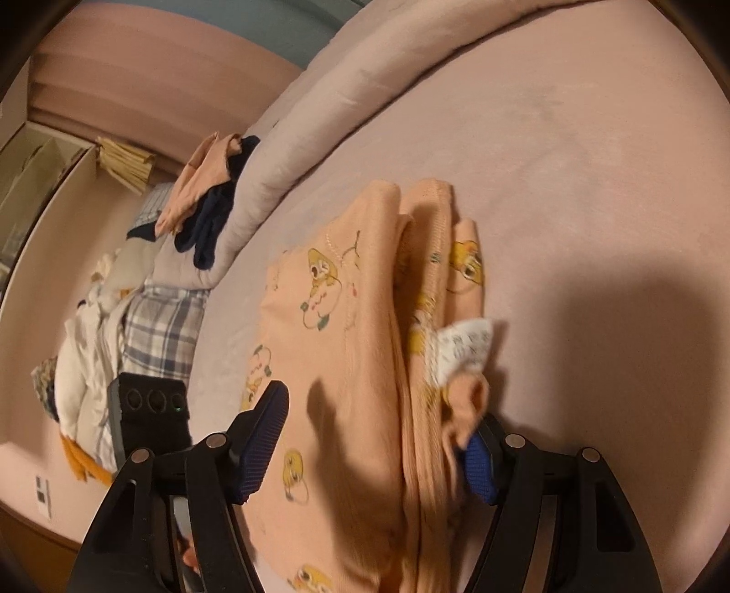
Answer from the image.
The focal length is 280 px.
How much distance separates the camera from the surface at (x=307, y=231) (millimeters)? 208
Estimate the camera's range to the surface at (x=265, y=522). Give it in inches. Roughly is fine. 5
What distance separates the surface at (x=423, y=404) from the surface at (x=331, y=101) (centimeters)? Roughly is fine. 22
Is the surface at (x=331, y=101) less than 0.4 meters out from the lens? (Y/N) Y
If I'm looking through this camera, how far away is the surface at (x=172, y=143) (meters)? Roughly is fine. 0.70
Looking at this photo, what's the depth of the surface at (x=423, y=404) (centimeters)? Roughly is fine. 7
